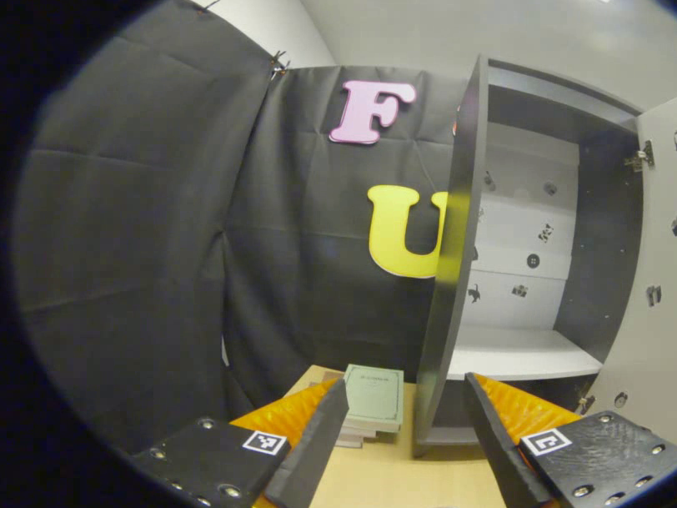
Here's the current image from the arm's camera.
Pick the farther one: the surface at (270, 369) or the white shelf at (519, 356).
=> The surface at (270, 369).
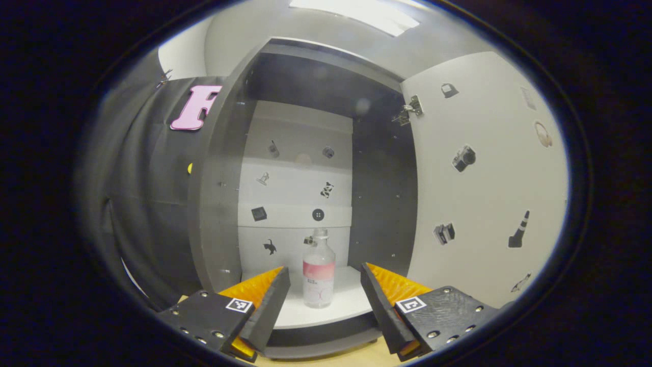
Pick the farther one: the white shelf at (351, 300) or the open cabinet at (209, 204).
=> The white shelf.
